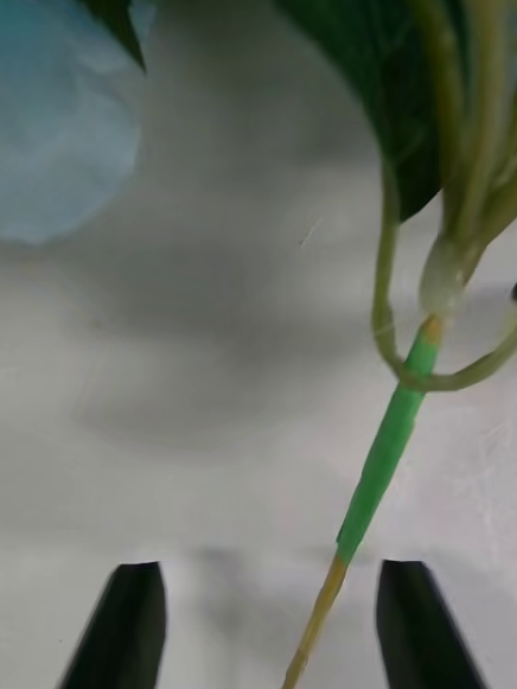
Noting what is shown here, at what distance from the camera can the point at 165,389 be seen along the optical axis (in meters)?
0.112

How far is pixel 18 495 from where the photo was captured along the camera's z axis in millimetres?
123

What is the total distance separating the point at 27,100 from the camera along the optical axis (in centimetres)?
10.1

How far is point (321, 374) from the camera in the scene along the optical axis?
0.351 feet

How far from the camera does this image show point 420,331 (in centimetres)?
10.1

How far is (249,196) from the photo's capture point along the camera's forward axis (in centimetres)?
10.2

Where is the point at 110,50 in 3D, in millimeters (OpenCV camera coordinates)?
(-31, -62, 98)

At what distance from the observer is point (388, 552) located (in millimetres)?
113

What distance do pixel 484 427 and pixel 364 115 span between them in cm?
7.3

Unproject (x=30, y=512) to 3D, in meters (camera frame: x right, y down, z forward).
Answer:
(-0.061, 0.045, 0.123)

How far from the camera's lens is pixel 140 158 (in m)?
0.103

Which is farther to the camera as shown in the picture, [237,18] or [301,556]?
[301,556]

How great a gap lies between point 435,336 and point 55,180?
93 millimetres

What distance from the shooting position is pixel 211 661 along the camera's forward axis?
0.409 feet

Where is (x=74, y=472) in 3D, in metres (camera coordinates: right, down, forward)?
(-0.047, 0.033, 0.119)

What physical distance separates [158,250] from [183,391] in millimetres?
34

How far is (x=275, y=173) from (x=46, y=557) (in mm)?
115

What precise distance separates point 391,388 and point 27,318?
0.290 ft

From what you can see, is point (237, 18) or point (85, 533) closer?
point (237, 18)

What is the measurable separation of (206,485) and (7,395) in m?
0.055
